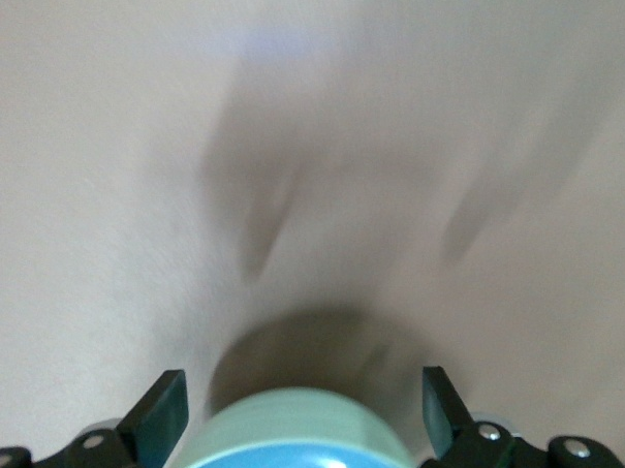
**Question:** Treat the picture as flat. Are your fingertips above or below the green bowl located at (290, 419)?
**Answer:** In the picture, the fingertips are above the green bowl located at (290, 419).

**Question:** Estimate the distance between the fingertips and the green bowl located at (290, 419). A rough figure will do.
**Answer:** Estimated at 0.02 metres.

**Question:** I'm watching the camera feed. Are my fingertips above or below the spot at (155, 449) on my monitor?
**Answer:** In the camera image, the fingertips are above the spot at (155, 449).

